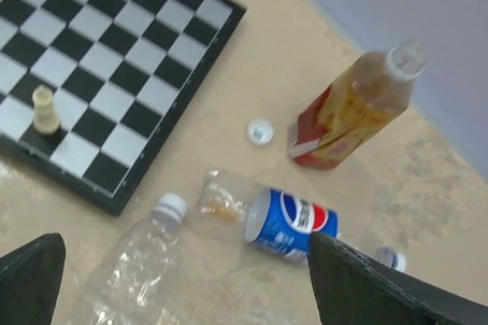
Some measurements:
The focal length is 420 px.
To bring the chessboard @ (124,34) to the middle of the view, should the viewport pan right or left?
Left
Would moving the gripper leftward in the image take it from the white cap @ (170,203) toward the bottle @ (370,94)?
No
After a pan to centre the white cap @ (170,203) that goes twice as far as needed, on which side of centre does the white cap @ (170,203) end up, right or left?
Right
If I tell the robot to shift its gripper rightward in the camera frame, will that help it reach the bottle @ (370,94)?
Yes
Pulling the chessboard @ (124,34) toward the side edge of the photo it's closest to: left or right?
Left
